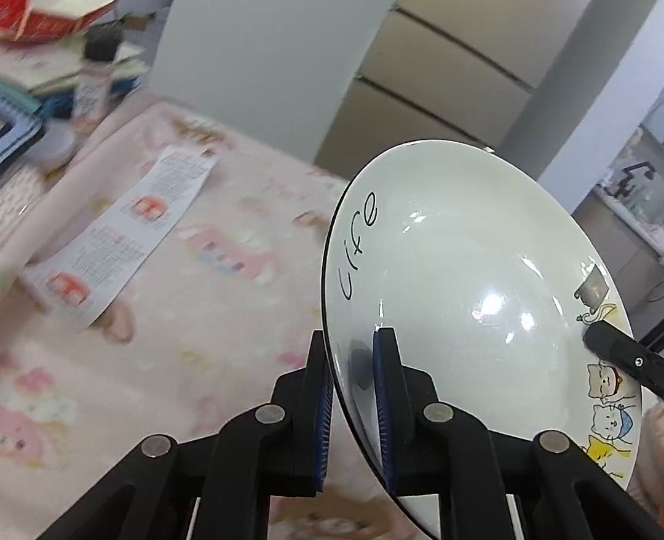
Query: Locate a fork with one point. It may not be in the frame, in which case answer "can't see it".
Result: can't see it
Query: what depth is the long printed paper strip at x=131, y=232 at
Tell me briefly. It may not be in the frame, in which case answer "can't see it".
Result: Estimated at 10.1 in.
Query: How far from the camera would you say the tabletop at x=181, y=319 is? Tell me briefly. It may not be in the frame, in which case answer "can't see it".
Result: Depth: 9.1 in.
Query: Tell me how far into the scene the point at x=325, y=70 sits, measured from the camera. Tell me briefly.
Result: 59.1 in or so.
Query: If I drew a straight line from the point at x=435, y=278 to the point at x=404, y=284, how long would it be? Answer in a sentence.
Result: It's about 0.8 in.
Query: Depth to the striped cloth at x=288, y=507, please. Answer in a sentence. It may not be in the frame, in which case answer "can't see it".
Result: can't see it
